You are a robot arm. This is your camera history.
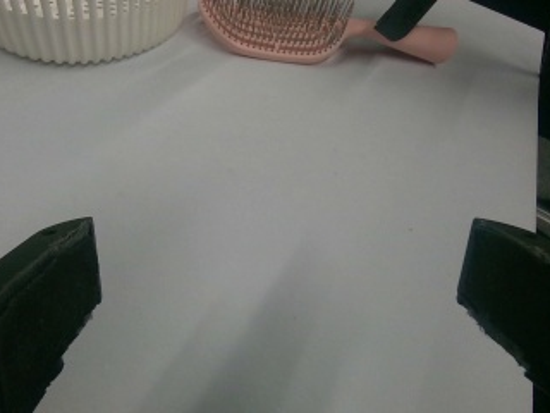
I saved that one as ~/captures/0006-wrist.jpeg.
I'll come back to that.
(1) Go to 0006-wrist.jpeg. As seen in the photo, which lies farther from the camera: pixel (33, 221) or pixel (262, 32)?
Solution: Pixel (262, 32).
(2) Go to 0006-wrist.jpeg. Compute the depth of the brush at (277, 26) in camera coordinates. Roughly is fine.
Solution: Approx. 30 centimeters.
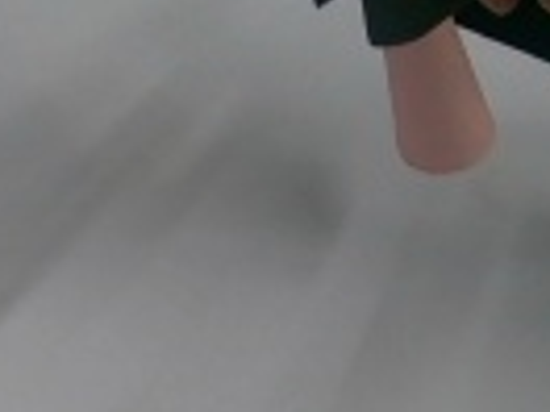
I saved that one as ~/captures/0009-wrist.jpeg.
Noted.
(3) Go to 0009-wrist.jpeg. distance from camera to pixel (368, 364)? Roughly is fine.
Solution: Approx. 32 centimeters.
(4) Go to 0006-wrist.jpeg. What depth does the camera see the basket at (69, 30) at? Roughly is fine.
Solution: Approx. 20 centimeters.
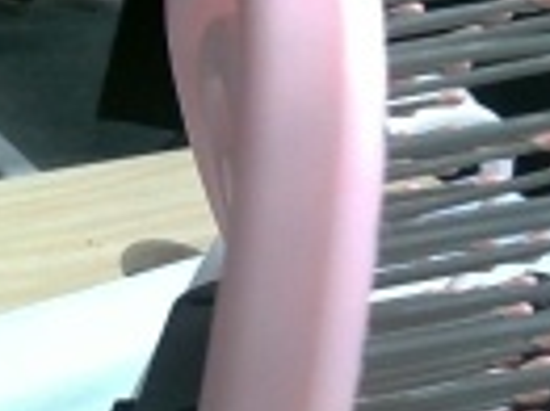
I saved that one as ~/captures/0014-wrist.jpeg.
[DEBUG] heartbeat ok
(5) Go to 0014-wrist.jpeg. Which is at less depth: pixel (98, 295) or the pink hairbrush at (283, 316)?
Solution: The pink hairbrush at (283, 316).
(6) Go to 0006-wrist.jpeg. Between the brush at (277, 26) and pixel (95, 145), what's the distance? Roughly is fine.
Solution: Approx. 18 centimeters.
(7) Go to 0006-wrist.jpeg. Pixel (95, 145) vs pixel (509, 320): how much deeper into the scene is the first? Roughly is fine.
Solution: Approx. 12 centimeters.
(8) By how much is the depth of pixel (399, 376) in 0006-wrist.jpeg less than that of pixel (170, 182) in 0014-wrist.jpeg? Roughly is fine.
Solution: 29 centimeters.
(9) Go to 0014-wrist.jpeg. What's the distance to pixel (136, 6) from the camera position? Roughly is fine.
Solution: Approx. 156 centimeters.
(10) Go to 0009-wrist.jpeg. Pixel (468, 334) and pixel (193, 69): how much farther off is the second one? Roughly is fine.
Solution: Approx. 9 centimeters.
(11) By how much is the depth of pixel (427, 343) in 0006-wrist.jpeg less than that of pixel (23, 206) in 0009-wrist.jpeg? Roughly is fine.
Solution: 14 centimeters.
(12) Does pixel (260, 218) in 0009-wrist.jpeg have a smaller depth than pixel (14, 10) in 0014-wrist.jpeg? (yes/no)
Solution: Yes.
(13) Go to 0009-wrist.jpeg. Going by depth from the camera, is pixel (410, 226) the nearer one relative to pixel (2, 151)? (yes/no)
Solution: No.
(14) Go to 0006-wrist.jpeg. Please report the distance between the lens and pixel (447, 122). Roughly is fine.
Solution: Approx. 30 centimeters.
